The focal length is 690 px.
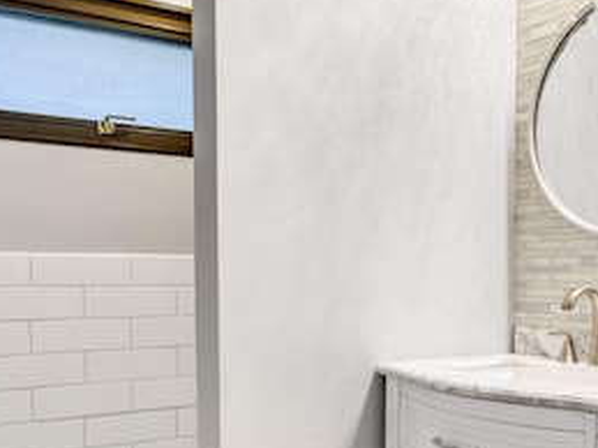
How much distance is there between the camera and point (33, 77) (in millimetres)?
2479

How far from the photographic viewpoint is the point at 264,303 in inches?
66.0

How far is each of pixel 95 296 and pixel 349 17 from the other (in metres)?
1.28

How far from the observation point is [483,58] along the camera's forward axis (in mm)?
2042

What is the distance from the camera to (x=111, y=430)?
242 cm

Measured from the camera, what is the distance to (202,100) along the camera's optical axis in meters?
1.69

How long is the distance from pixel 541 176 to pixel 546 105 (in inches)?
8.6

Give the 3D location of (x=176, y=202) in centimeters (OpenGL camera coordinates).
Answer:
(-43, 8, -262)

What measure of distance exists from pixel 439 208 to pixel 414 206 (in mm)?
94

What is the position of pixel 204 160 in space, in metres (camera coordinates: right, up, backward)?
(-0.22, 0.15, -1.68)

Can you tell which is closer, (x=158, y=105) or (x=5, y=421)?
(x=5, y=421)

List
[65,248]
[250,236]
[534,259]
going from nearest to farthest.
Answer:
[250,236]
[534,259]
[65,248]

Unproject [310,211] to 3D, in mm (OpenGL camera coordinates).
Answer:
(36, 30, -1742)

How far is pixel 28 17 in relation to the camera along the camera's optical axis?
2.48 metres

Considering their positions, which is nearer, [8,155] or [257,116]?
[257,116]

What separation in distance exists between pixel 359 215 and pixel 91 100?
123 cm

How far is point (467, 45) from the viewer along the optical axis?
201 centimetres

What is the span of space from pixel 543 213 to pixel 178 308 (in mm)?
1316

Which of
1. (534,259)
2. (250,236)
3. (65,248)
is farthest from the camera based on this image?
(65,248)

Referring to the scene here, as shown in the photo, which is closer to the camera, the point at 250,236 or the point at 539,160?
the point at 250,236

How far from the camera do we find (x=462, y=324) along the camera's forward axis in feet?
6.48

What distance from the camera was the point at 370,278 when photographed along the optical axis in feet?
5.97

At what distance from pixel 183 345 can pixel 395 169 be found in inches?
43.9
